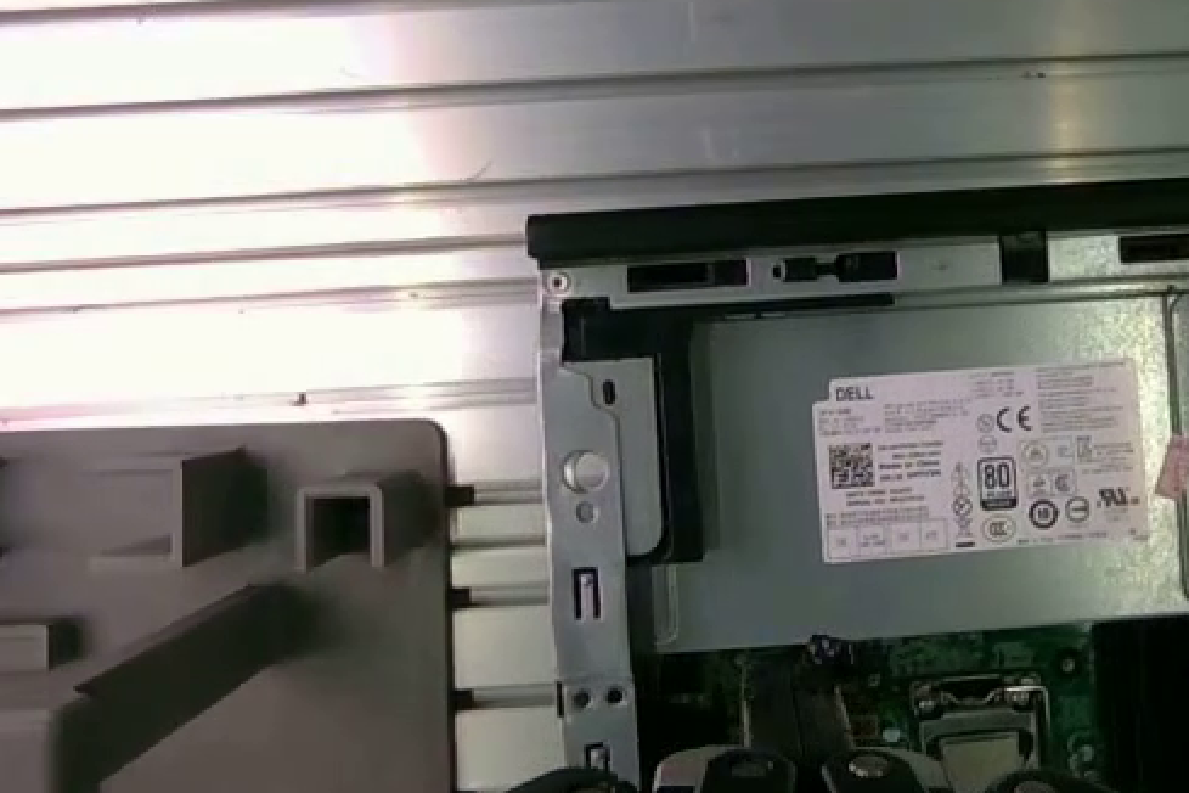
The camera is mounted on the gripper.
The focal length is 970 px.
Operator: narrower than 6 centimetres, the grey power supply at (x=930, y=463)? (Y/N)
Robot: N
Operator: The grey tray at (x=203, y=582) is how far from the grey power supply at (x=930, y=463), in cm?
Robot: 29.5 centimetres
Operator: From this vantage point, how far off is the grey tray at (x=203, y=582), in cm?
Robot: 36.8 centimetres
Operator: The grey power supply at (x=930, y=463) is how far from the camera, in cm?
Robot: 22.5 centimetres
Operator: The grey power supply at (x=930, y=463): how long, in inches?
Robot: 4.3 inches
